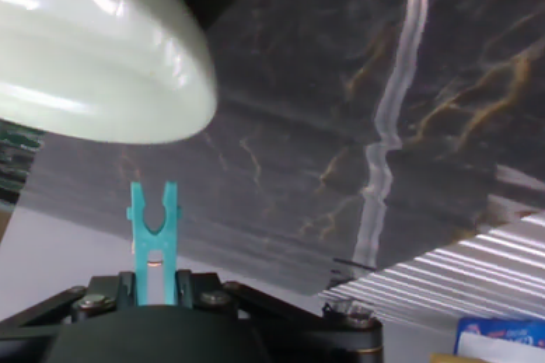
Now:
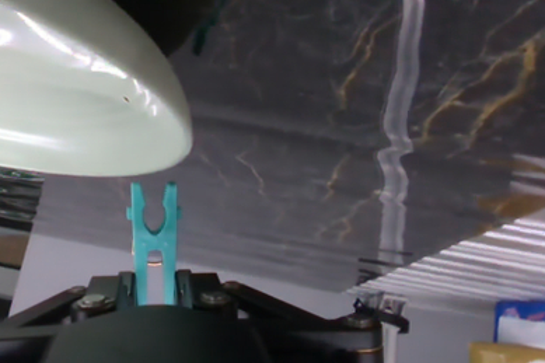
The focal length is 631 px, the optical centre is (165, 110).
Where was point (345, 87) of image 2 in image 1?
[354, 81]
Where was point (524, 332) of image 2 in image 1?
[483, 348]
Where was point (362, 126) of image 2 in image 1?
[362, 121]
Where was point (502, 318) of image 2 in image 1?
[463, 334]
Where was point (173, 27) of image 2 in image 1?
[210, 8]
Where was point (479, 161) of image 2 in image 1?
[462, 167]
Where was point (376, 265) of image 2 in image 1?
[349, 267]
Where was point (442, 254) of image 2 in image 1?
[415, 261]
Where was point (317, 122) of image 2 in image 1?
[321, 114]
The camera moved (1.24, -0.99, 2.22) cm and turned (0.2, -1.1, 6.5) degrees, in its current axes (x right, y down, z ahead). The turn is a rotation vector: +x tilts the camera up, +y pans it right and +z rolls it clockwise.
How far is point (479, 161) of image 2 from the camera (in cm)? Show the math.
In image 1: (462, 167)
Lens distortion: small
Without the rotation = (462, 167) rotated by (-0.2, 1.1, -6.5) degrees = (482, 135)
Disparity in y = 135 - 161 = -26 px
Pixels from centre = 135 - 110 = 25 px
Depth = (focal length * move down - pixels from centre * move ahead) / disparity = (631 * (-0.99) - 25 * 2.22) / (-26) = (-624.69 - 55.5) / (-26) = -680.19 / (-26) = 26.2 cm
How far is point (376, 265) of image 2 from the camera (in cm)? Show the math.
In image 1: (349, 267)
Lens distortion: small
Without the rotation = (349, 267) rotated by (-0.2, 1.1, -6.5) degrees = (379, 248)
Disparity in y = 248 - 265 = -17 px
Pixels from centre = 248 - 110 = 138 px
Depth = (focal length * move down - pixels from centre * move ahead) / disparity = (631 * (-0.99) - 138 * 2.22) / (-17) = (-624.69 - 306.36) / (-17) = -931.05 / (-17) = 54.8 cm
